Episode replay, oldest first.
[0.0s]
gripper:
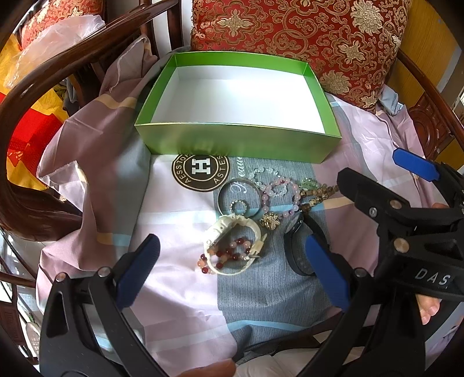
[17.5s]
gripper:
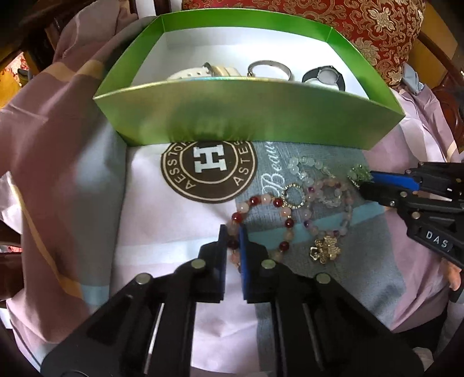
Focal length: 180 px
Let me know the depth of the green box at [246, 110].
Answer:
Somewhere near 12.1 centimeters.
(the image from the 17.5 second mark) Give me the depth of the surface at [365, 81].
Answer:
Approximately 14.6 centimeters.
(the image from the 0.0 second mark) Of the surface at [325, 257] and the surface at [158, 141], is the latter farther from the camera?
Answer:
yes
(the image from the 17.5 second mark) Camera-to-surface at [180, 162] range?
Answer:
That's 14.5 centimeters.
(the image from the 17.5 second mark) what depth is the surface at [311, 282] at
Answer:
Roughly 6.8 centimeters.
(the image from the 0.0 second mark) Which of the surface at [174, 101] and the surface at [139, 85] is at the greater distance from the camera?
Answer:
The surface at [174, 101], it's more distant.
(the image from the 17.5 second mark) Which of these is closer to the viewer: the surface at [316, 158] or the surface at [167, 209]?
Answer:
The surface at [167, 209], I think.
